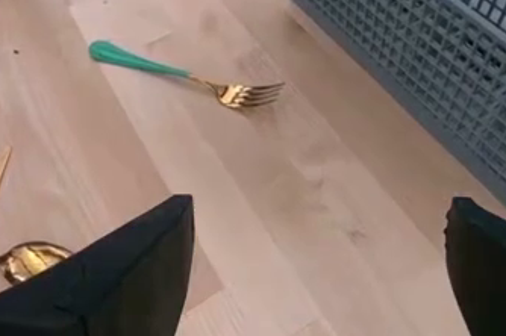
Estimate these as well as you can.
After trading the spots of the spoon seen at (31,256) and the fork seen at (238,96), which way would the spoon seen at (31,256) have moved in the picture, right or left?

right

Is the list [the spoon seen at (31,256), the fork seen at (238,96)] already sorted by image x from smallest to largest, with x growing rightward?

yes

